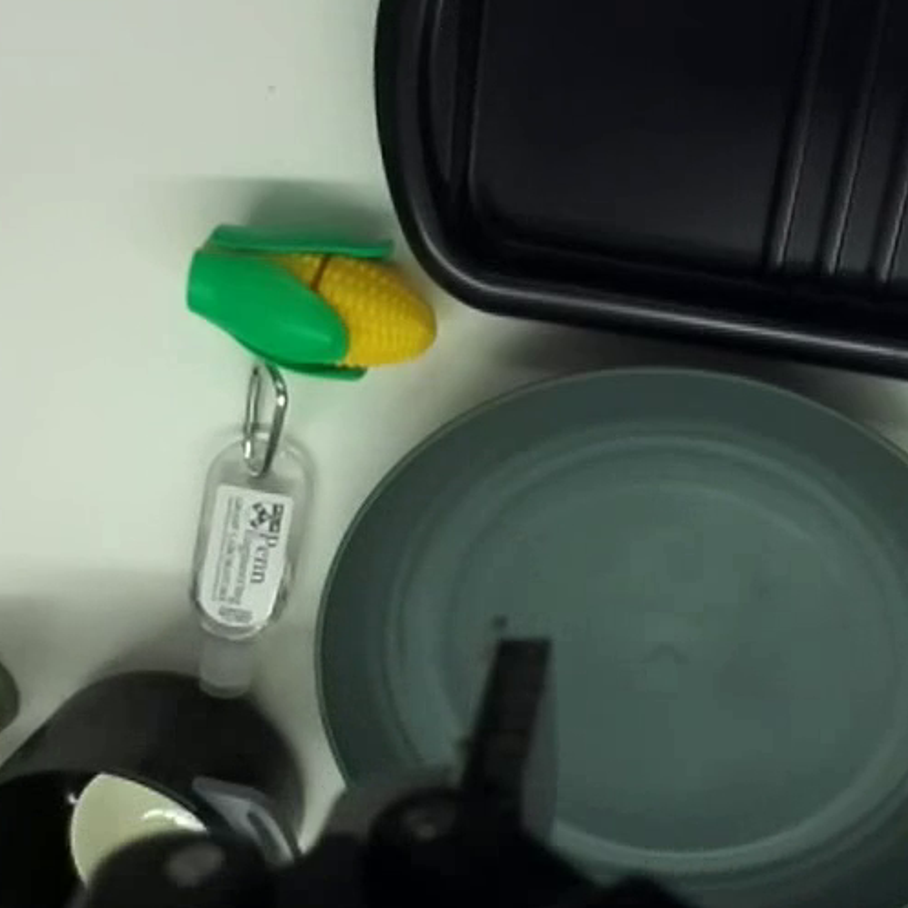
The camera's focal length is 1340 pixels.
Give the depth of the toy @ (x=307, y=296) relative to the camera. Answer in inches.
16.8 in.
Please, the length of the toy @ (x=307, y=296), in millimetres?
78 mm.
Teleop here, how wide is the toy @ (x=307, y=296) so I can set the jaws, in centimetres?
4.3 cm.
